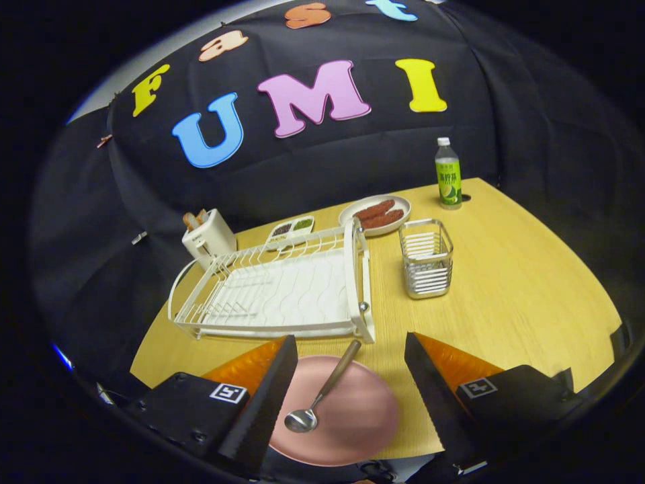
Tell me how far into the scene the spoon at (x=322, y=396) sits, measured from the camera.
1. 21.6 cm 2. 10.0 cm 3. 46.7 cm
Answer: 1
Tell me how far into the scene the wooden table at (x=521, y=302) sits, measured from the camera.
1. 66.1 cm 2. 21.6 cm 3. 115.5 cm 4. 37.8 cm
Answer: 2
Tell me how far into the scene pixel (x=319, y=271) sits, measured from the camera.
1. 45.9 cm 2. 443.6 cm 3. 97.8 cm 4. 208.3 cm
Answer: 1
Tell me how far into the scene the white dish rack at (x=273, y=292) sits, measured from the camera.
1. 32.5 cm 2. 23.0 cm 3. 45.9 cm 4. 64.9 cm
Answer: 3
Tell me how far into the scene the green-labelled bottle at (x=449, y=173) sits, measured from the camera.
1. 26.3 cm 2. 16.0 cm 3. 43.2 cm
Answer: 3
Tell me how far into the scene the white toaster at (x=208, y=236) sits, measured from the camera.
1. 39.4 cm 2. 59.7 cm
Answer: 2
